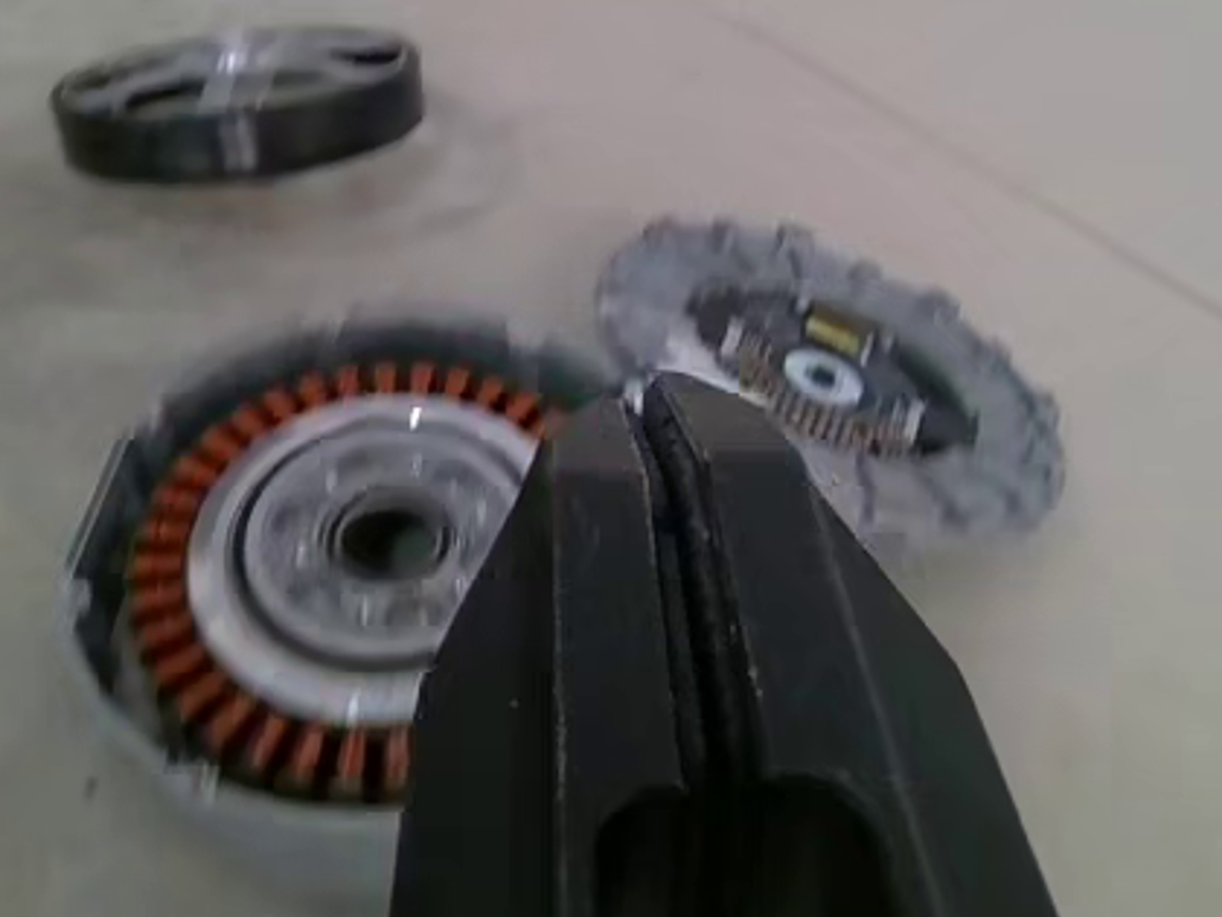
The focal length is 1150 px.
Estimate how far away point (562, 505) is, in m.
0.072
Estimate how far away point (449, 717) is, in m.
0.062
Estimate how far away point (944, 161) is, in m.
0.284
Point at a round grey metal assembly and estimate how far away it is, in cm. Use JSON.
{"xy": [932, 446], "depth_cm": 19.9}
